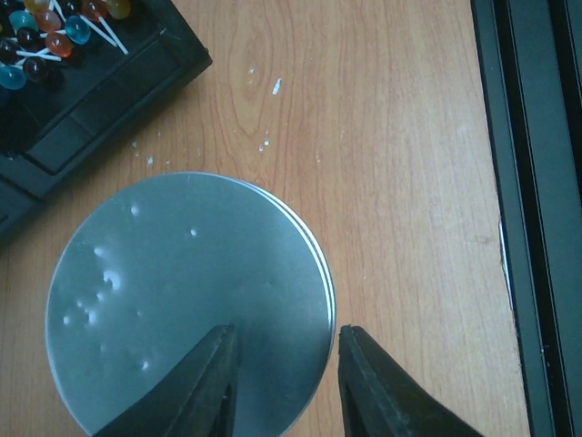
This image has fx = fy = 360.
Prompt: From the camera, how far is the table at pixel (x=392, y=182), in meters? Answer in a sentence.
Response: The depth of the table at pixel (x=392, y=182) is 0.20 meters.

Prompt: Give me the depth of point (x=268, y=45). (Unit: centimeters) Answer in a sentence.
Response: The depth of point (x=268, y=45) is 22 centimeters.

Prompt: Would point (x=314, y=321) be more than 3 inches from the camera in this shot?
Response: Yes

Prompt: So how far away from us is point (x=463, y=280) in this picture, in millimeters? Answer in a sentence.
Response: The depth of point (x=463, y=280) is 185 millimeters.

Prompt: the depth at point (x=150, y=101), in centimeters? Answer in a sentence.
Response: From the viewpoint of this photo, point (x=150, y=101) is 19 centimeters away.

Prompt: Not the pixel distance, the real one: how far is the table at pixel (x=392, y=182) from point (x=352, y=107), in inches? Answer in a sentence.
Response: The estimated distance from point (x=352, y=107) to the table at pixel (x=392, y=182) is 2 inches.

